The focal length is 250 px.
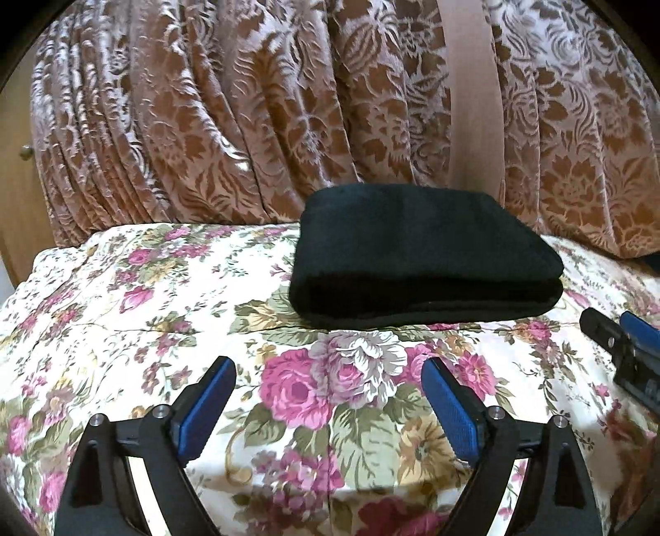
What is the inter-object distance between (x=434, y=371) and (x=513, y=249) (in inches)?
7.88

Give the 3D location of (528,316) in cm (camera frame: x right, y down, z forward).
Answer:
(21.3, 3.1, 20.5)

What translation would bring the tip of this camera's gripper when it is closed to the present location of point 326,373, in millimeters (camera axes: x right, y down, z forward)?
(-1, 24, 34)

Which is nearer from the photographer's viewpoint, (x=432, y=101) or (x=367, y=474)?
(x=367, y=474)

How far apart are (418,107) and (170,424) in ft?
1.66

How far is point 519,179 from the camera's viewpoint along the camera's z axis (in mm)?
354

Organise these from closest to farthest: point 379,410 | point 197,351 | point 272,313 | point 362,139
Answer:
point 379,410
point 197,351
point 272,313
point 362,139

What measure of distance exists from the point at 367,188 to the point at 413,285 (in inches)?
6.87

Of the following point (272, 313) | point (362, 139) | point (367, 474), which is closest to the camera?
point (367, 474)

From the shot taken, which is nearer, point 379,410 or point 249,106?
point 379,410

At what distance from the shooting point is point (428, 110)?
33.6 cm

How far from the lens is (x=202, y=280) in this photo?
0.894 feet

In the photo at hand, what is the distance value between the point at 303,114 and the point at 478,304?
1.176 ft

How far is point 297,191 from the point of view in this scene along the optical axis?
42.1 cm

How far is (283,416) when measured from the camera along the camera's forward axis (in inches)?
5.44

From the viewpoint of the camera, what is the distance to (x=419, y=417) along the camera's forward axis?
0.13 metres

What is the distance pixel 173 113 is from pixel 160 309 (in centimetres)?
32.9

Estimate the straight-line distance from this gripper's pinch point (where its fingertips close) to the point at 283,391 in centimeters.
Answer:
4.9

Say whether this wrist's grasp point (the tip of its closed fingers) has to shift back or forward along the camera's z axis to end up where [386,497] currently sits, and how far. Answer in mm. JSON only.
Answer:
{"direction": "back", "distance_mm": 37}

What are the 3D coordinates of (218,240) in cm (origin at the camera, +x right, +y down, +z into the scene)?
(-17.3, -7.5, 37.4)

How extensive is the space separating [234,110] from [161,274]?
0.28 m

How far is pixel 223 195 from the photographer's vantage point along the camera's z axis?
0.41 meters

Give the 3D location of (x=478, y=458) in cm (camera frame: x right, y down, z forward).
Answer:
(4.6, 5.2, 5.3)

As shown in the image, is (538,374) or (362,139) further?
(362,139)

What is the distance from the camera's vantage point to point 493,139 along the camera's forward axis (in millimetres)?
284

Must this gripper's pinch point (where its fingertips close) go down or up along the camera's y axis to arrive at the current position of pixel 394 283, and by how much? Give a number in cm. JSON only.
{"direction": "up", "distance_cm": 3.8}

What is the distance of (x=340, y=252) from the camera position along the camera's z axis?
0.20 meters
